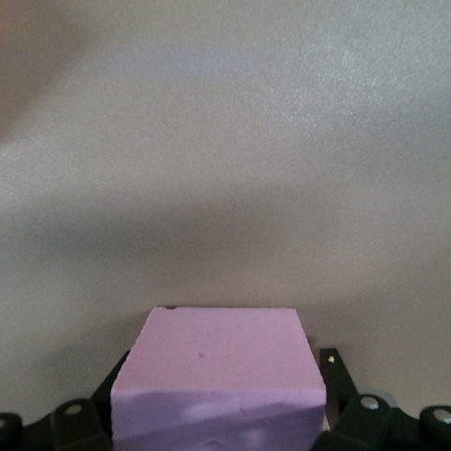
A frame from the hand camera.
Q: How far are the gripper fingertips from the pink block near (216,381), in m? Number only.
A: 0.057
